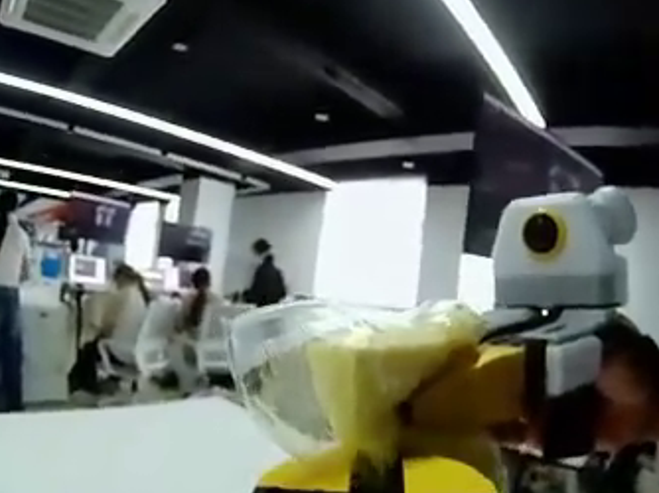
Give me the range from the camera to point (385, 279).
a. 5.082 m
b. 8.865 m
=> a.
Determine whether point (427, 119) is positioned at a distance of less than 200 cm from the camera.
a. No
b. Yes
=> a.
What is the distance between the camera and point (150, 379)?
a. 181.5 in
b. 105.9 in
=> b.
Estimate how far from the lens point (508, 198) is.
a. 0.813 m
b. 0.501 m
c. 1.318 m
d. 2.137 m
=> a.
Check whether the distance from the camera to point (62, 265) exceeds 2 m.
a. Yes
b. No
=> a.
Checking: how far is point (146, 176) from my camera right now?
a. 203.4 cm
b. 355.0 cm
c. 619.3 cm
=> c.
